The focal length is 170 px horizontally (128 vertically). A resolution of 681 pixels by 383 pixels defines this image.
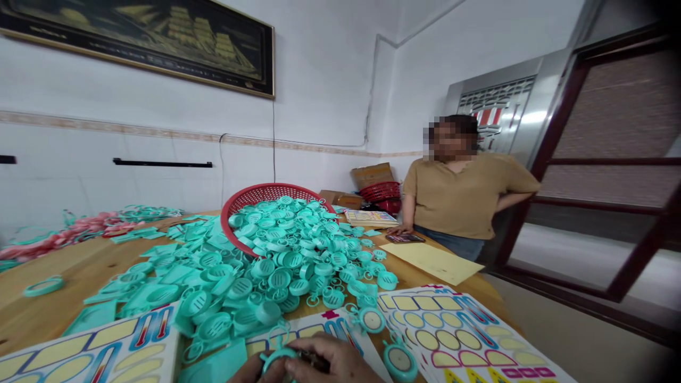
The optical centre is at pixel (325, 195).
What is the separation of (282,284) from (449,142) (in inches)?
37.27

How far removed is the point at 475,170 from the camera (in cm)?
76.6

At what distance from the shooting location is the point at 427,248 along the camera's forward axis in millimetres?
676

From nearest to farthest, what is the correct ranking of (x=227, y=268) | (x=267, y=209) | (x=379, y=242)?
1. (x=227, y=268)
2. (x=267, y=209)
3. (x=379, y=242)

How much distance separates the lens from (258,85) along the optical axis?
4.423ft

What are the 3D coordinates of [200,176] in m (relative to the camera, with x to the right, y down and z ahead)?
(-1.060, -0.220, 1.420)

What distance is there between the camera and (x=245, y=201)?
0.608 m

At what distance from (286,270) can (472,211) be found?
34.60 inches

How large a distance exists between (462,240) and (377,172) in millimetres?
1329

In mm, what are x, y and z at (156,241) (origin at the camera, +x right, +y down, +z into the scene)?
(-630, 227, 622)

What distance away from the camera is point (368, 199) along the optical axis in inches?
77.18

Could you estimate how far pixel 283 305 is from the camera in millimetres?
358

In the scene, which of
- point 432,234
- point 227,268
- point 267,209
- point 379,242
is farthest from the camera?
point 432,234

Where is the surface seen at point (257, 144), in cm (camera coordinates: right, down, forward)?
(-65.3, -65.7, 160.7)

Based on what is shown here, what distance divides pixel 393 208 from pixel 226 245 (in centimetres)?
178.9

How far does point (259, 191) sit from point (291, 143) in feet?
4.081

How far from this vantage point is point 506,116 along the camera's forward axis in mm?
1232

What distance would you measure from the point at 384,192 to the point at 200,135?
6.038 ft

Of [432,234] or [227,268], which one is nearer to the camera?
[227,268]

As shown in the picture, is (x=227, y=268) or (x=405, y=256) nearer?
(x=227, y=268)

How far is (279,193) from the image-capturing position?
2.294ft

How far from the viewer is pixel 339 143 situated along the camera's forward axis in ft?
6.365

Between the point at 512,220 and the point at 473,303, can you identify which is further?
the point at 512,220
